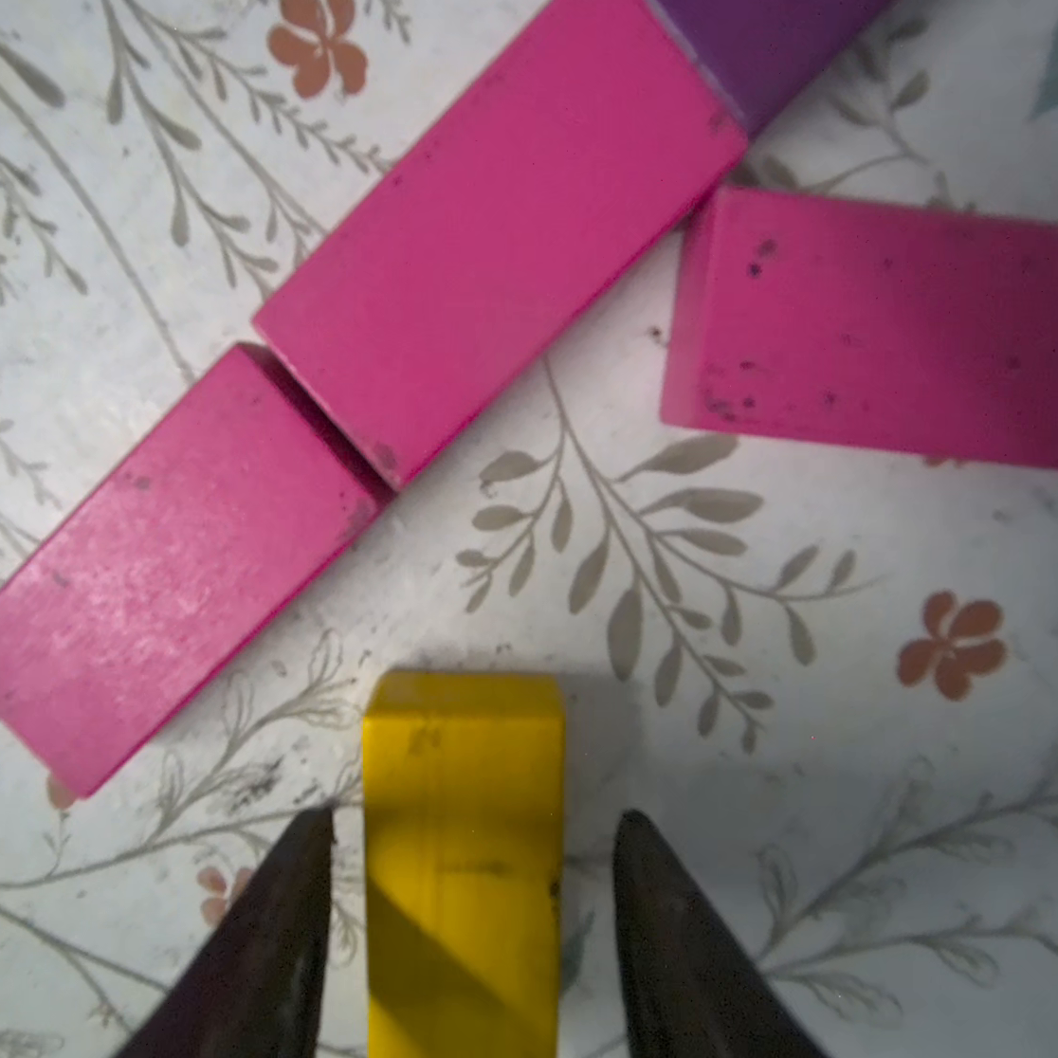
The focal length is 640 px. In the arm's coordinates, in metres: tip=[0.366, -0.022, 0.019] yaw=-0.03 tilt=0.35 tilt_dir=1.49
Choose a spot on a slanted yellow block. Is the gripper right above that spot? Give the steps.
Slanted yellow block: at (458, 736)
Where the gripper would land: (480, 850)
Offset right in the image: about -0.004 m
Offset up in the image: about 0.021 m
Image right, in the arm's axes = (cos(yaw), sin(yaw)) = (cos(-0.03), sin(-0.03)) = (1.000, -0.030)
Image up, in the arm's axes = (-sin(yaw), cos(yaw)) = (0.030, 1.000)
Move = offset right * image right + offset up * image up = -0.004 * (1.000, -0.030) + 0.021 * (0.030, 1.000) = (-0.003, 0.021) m
Target = tip + move = (0.366, -0.022) + (-0.003, 0.021) = (0.363, -0.001) m
Distance to move = sqrt((-0.003)^2 + 0.021^2) = 0.021 m
Lined up (within 0.02 m)? 0.021 >= 0.02, so no
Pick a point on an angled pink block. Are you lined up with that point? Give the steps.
Angled pink block: at (591, 138)
Where the gripper would land: (480, 850)
Offset right in the image: about 0.012 m
Offset up in the image: about 0.092 m
Image right, in the arm's axes = (cos(yaw), sin(yaw)) = (cos(-0.03), sin(-0.03)) = (1.000, -0.030)
Image up, in the arm's axes = (-sin(yaw), cos(yaw)) = (0.030, 1.000)
Move = offset right * image right + offset up * image up = 0.012 * (1.000, -0.030) + 0.092 * (0.030, 1.000) = (0.015, 0.092) m
Target = tip + move = (0.366, -0.022) + (0.015, 0.092) = (0.381, 0.070) m
Distance to move = sqrt(0.015^2 + 0.092^2) = 0.093 m
Lined up (within 0.02 m)? 0.093 >= 0.02, so no
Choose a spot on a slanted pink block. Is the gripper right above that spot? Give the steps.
Slanted pink block: at (243, 494)
Where the gripper would land: (480, 850)
Offset right in the image: about -0.033 m
Offset up in the image: about 0.050 m
Image right, in the arm's axes = (cos(yaw), sin(yaw)) = (cos(-0.03), sin(-0.03)) = (1.000, -0.030)
Image up, in the arm's axes = (-sin(yaw), cos(yaw)) = (0.030, 1.000)
Move = offset right * image right + offset up * image up = -0.033 * (1.000, -0.030) + 0.050 * (0.030, 1.000) = (-0.032, 0.051) m
Target = tip + move = (0.366, -0.022) + (-0.032, 0.051) = (0.334, 0.029) m
Distance to move = sqrt((-0.032)^2 + 0.051^2) = 0.060 m
Lined up (within 0.02 m)? 0.060 >= 0.02, so no
